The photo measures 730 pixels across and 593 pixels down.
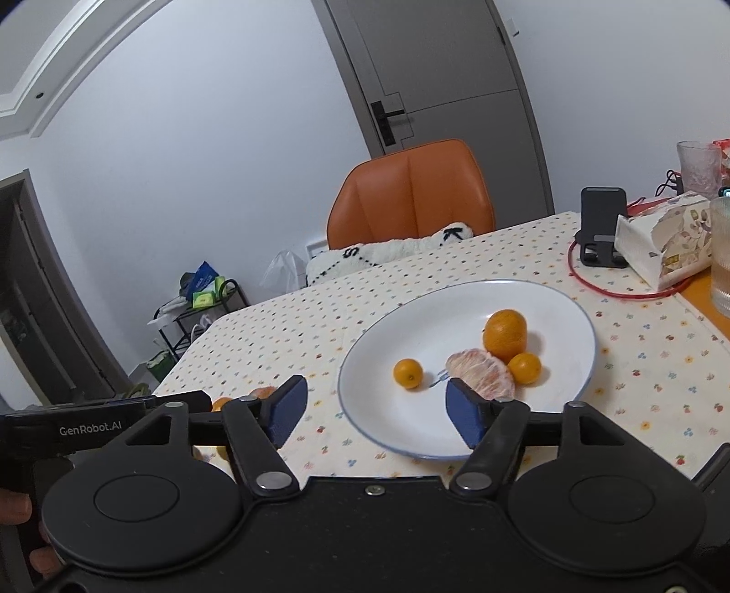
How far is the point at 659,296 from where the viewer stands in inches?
10.09

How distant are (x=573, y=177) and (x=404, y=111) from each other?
0.882 meters

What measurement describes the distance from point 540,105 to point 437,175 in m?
1.067

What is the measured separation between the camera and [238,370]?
43.0 centimetres

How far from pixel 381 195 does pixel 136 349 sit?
259.7cm

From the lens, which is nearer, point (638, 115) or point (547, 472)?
point (547, 472)

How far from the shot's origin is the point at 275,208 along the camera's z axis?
179.5cm

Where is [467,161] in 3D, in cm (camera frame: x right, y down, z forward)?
(21.1, -32.2, 72.3)

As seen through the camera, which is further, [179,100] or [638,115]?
[179,100]

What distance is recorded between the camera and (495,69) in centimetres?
137.0

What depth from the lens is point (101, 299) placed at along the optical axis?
2.147m

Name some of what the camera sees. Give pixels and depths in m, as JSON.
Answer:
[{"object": "white plate", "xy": [365, 347], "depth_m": 0.316}]

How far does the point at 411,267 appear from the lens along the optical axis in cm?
54.1

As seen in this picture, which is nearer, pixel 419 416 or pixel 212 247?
pixel 419 416

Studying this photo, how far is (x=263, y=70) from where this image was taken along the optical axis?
1.435 meters

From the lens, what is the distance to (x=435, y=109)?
1503 mm

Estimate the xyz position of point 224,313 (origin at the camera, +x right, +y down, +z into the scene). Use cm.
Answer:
(-90.2, 7.2, 188.7)

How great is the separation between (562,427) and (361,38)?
6.081 ft
